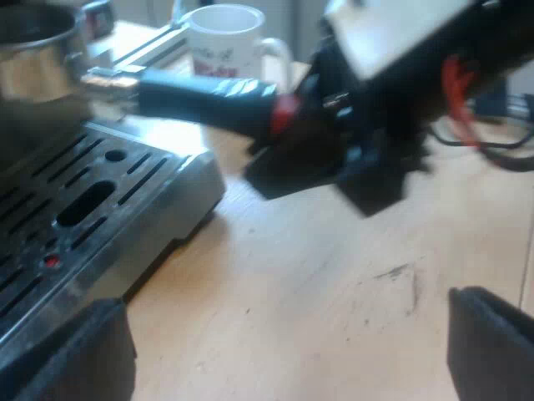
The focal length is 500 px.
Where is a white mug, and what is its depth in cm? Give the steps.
Position in the image: (227, 43)
Edges: (186, 34), (290, 51)
Size in the image = √((290 − 186)² + (51 − 34)²) = 105 px
Real size ≈ 11.0 cm
Depth = focal length × real size ÷ size in the image = 500 × 11.0 ÷ 105 = 52.4 cm
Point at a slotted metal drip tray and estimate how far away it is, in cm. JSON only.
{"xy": [77, 213], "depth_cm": 36.3}
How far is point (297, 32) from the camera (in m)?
1.329
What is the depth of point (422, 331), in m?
0.358
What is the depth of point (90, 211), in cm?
36.9
